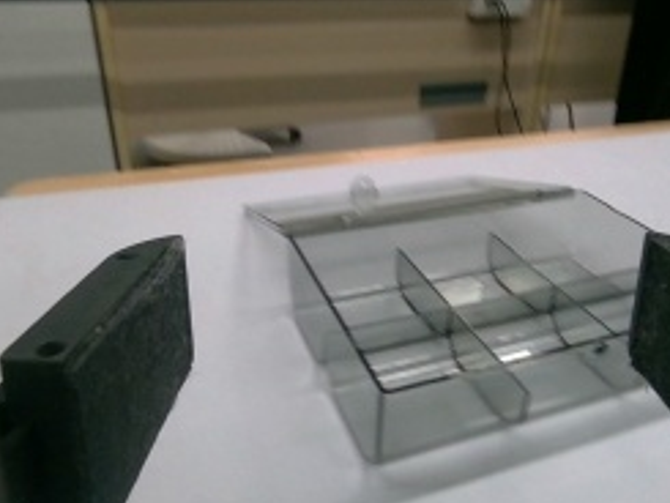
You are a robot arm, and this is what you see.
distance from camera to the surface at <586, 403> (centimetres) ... 25.1
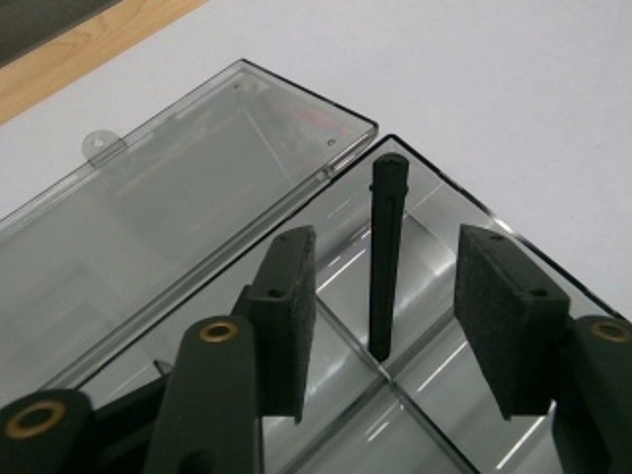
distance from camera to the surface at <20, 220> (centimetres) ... 22.6
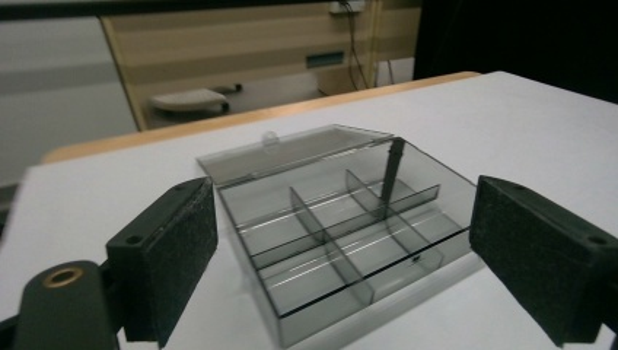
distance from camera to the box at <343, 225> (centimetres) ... 25.5
